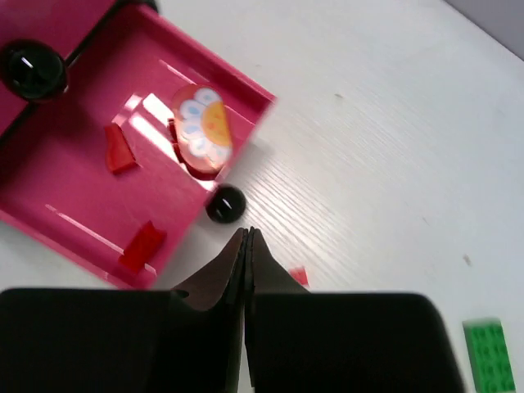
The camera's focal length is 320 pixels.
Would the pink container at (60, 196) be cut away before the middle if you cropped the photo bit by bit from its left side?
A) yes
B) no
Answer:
A
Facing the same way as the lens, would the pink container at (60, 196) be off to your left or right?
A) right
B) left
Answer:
B
